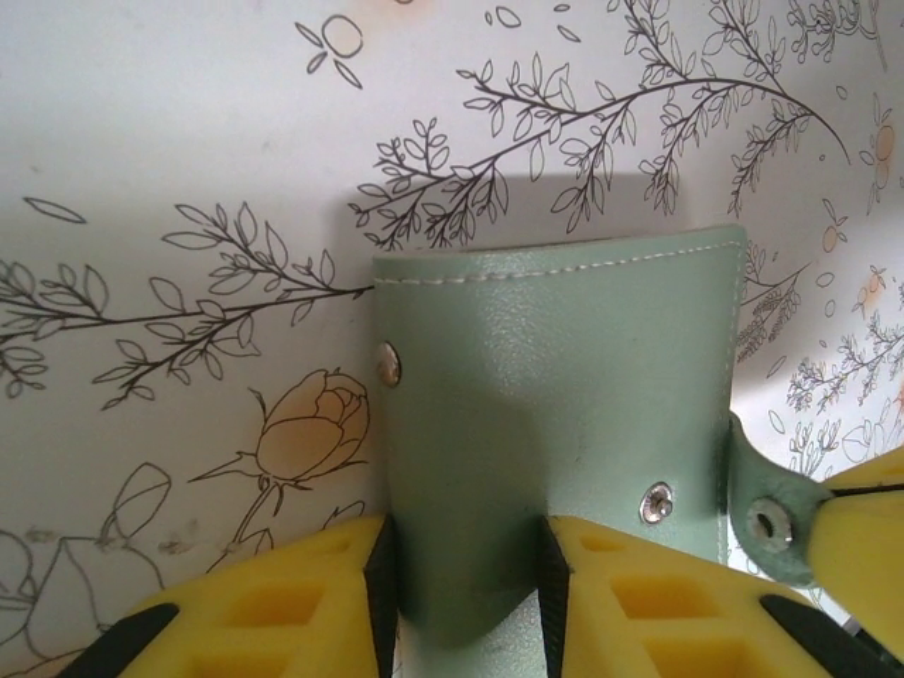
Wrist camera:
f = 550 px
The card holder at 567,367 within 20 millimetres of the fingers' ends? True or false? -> false
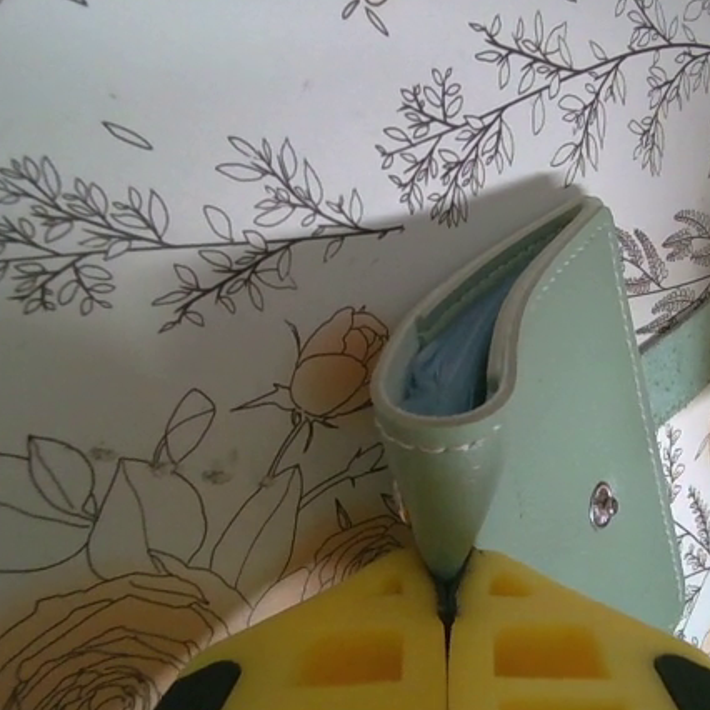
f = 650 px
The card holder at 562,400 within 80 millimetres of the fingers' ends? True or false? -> true
